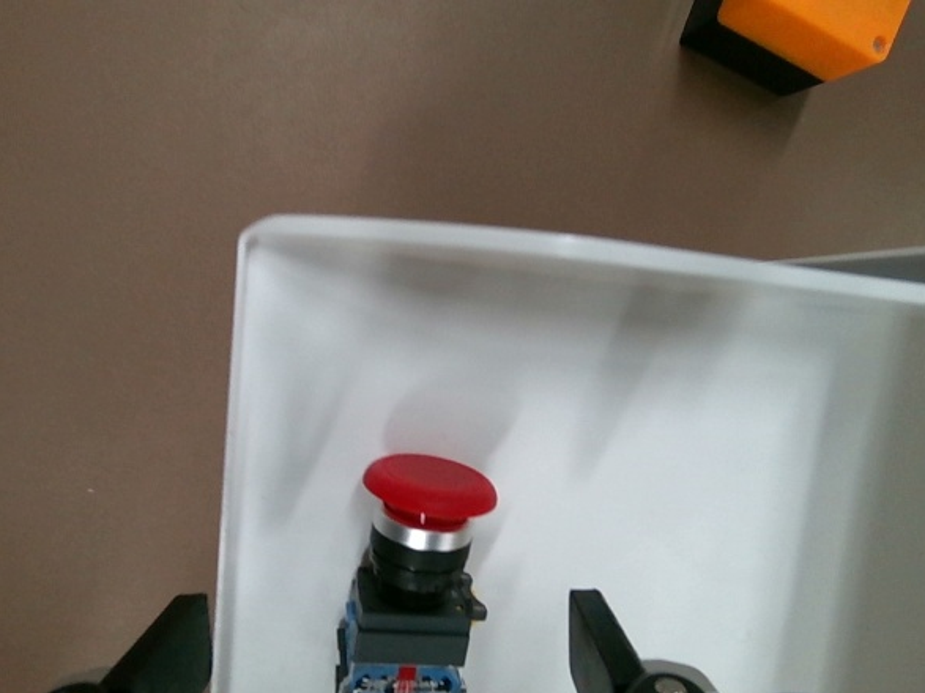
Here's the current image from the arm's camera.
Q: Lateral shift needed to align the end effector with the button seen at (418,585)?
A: Right: 0.3 inches
